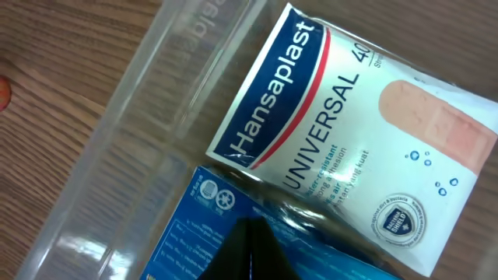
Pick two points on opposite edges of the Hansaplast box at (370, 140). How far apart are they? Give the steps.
Actual size ≈ 10.5 cm
Edges: (247, 74), (469, 194)
Size in the image = √((469 − 247)² + (194 − 74)²) = 252 px
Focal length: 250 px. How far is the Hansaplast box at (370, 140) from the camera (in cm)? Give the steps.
Distance = focal length × actual size / size in the image = 250 × 10.5 / 252 = 10.4 cm
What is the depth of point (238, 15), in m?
0.160
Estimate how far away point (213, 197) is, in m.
0.117
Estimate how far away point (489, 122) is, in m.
0.103
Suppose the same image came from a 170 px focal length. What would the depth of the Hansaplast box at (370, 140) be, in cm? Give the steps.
Distance = focal length × actual size / size in the image = 170 × 10.5 / 252 = 7.1 cm
